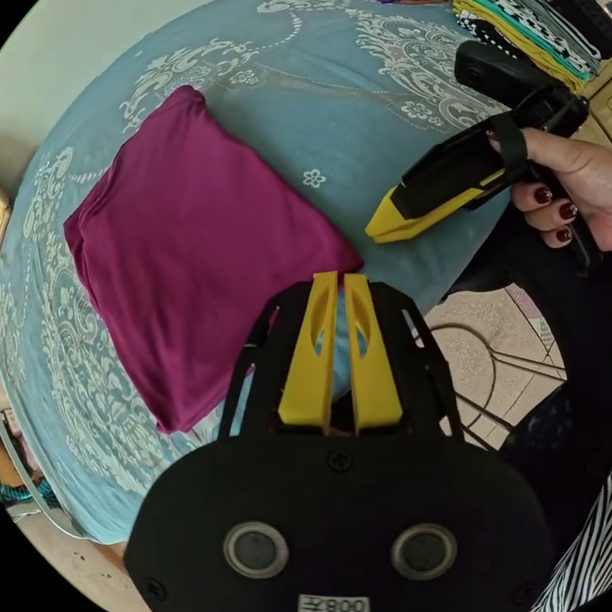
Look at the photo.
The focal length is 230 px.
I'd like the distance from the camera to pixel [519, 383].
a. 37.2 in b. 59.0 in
a. 37.2 in
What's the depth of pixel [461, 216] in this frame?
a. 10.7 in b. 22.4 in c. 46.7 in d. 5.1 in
a. 10.7 in
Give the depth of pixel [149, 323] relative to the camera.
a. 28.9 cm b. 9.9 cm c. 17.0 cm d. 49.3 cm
a. 28.9 cm
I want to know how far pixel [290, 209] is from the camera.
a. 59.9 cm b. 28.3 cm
b. 28.3 cm
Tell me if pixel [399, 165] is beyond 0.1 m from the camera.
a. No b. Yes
b. Yes
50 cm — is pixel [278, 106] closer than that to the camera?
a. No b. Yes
b. Yes
